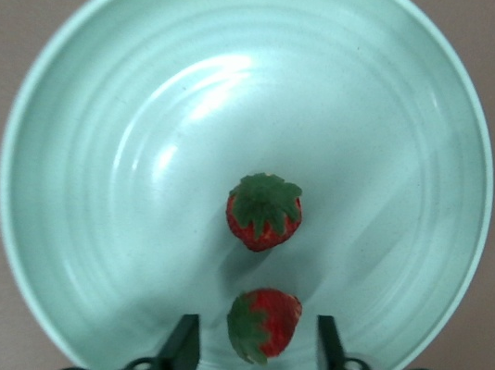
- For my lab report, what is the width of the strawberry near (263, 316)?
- 3 centimeters.
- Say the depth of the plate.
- 15 centimeters.
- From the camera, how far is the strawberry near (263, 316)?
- 15 centimeters.
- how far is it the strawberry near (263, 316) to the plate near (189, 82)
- 10 centimeters.
